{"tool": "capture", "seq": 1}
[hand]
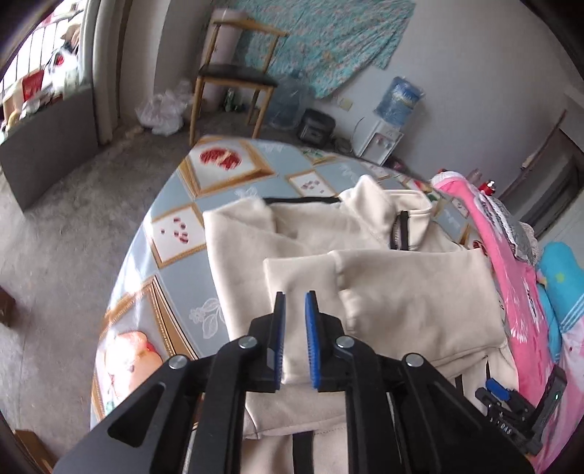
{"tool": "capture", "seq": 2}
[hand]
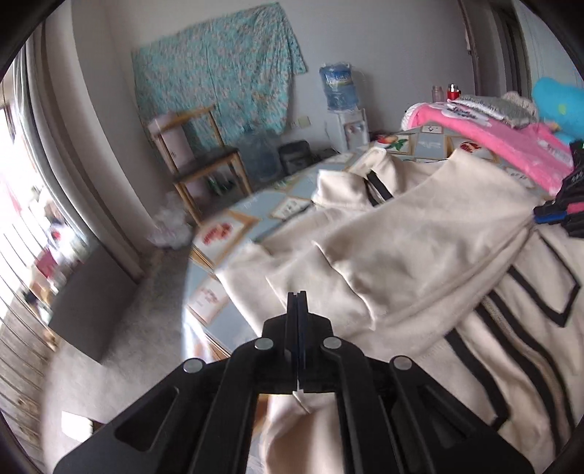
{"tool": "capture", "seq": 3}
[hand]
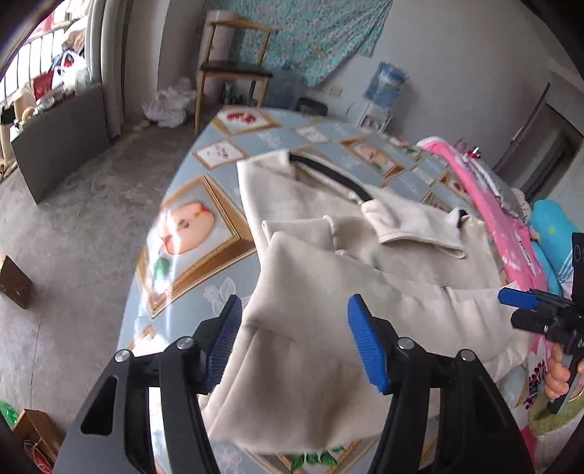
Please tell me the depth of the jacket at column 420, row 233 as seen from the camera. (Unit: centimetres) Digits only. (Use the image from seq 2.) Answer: 22.1
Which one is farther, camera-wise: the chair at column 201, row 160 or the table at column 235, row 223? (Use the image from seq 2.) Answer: chair
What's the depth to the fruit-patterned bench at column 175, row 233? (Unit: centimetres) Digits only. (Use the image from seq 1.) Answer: 21.3
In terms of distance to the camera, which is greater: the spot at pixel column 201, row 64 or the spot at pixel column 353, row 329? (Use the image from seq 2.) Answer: spot at pixel column 201, row 64
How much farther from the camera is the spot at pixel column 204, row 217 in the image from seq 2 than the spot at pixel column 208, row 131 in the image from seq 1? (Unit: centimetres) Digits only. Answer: 34.7
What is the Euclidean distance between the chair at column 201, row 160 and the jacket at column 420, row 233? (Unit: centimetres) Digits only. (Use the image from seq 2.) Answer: 126.2
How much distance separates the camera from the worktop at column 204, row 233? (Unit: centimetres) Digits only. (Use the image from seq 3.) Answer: 21.4
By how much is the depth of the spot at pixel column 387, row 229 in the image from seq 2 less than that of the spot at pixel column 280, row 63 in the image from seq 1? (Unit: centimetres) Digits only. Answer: 100.0
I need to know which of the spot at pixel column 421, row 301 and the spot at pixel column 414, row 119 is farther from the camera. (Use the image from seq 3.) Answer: spot at pixel column 414, row 119
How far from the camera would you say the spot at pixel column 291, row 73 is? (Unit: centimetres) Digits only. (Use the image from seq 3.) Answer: 133.9
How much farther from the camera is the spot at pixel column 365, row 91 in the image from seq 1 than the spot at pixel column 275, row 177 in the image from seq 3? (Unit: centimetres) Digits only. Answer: 112.1
